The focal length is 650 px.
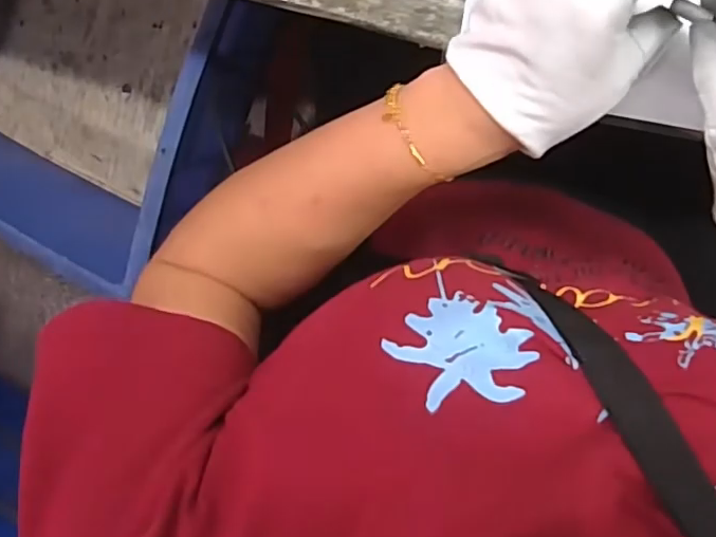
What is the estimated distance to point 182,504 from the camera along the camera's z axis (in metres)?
0.19

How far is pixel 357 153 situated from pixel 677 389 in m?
0.17

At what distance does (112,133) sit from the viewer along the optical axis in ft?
2.58

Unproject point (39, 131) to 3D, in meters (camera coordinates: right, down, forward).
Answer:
(-0.458, -0.174, 0.822)

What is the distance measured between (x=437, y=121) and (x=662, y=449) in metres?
0.17

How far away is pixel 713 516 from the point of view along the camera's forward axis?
0.19 metres

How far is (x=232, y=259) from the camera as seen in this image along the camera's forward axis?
33.1cm

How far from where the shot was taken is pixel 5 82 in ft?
2.72

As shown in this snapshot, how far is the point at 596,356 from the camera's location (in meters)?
0.24

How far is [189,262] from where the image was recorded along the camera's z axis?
0.34m

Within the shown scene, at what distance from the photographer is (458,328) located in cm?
22.8

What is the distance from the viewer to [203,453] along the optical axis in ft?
0.68

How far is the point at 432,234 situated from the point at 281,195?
3.99 inches

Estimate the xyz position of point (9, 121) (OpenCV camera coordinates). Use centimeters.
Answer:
(-52.5, -19.2, 84.1)

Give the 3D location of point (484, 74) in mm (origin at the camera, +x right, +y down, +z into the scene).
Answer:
(52, -82, 262)
